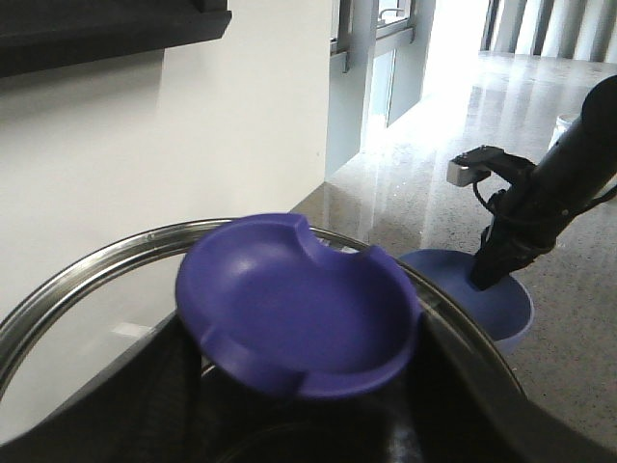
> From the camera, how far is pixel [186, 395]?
0.104 meters
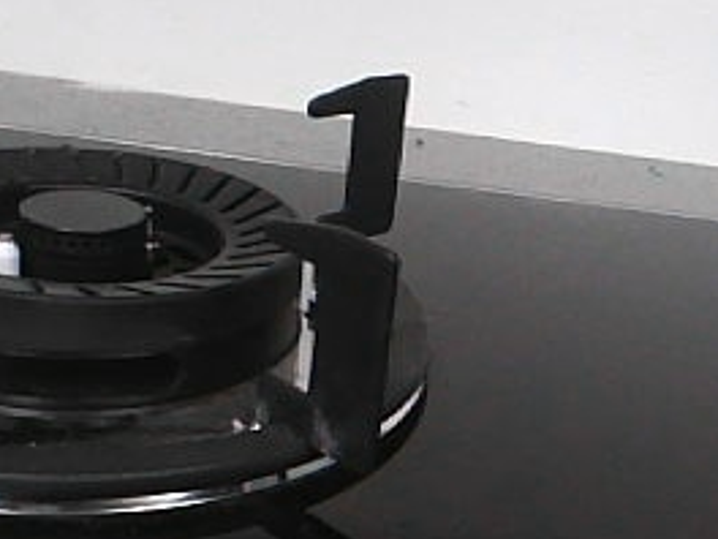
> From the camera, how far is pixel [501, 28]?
0.571 meters
